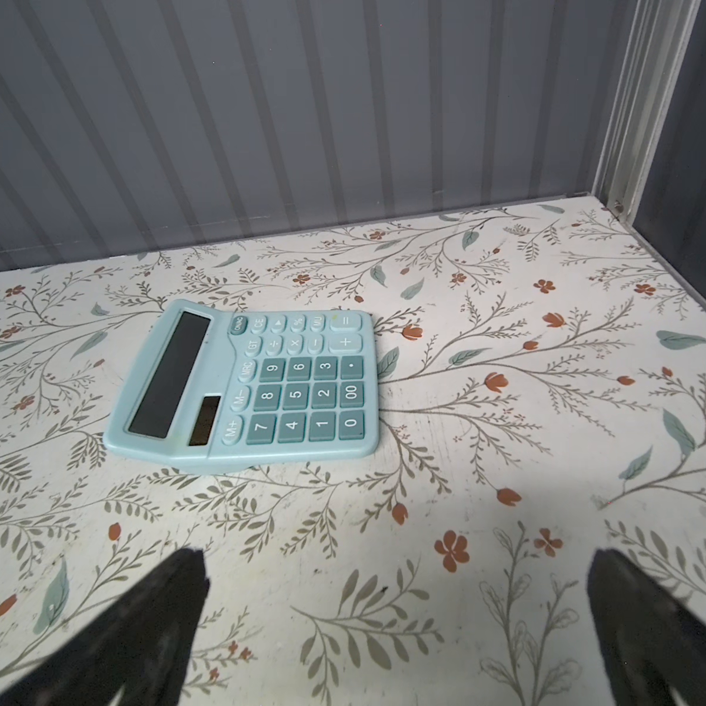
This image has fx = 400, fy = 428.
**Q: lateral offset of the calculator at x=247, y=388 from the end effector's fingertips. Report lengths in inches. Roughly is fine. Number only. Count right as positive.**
-4

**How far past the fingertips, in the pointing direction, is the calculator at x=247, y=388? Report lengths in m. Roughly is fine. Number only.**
0.15

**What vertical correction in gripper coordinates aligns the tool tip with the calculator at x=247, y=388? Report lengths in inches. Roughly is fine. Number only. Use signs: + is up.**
-2

